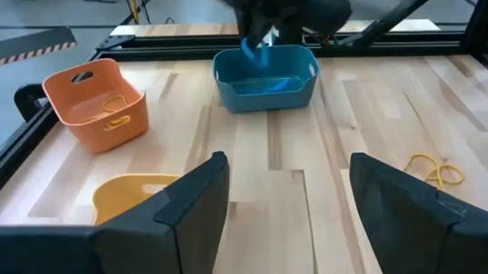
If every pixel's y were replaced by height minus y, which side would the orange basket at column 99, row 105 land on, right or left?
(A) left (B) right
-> A
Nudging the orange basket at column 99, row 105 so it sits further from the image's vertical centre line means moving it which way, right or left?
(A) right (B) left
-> B
